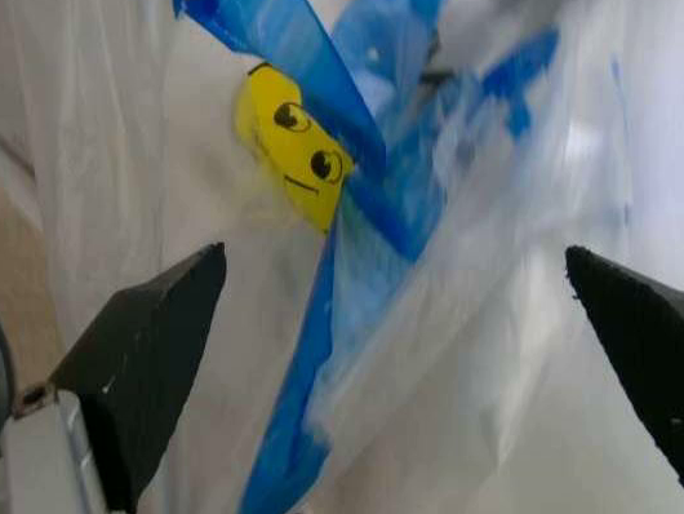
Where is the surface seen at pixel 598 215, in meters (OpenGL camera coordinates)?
(0.145, 0.018, -0.233)

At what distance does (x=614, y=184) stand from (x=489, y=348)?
100 millimetres

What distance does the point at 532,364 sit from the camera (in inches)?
8.64

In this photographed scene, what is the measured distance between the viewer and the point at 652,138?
0.864ft

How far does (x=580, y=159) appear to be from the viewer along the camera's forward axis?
0.236 metres

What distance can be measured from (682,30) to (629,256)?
0.109 m

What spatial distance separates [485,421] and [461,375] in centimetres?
2.3

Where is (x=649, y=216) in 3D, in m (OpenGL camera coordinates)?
(0.203, 0.020, -0.269)

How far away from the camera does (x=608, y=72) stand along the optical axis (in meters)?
0.233

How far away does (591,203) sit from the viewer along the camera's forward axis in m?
0.233

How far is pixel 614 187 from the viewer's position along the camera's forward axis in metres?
0.232

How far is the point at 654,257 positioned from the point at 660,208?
0.080 feet

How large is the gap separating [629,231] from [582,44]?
0.103m

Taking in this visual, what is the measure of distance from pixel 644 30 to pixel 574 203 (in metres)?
0.107

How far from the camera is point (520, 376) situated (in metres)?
0.220

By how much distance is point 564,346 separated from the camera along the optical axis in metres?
0.224

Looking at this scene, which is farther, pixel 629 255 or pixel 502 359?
pixel 629 255

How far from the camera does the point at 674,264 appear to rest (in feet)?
0.869

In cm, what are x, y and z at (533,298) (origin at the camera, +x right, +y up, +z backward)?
(10.5, -1.7, -22.7)
